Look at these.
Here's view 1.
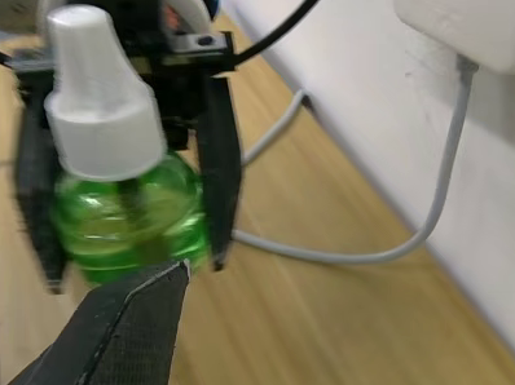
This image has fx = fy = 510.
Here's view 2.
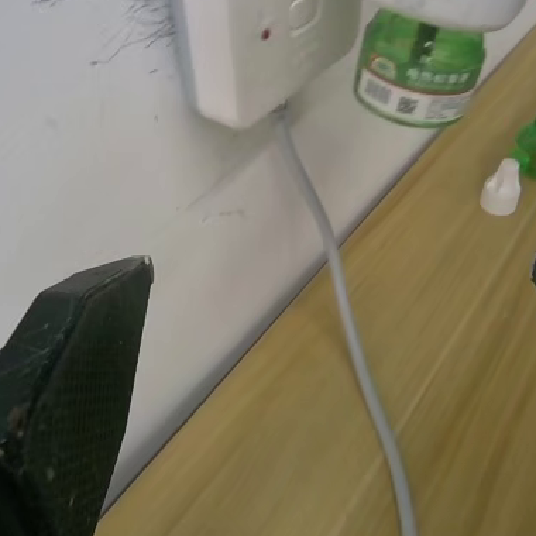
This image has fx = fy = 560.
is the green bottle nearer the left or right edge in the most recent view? right
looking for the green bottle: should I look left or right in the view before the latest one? left
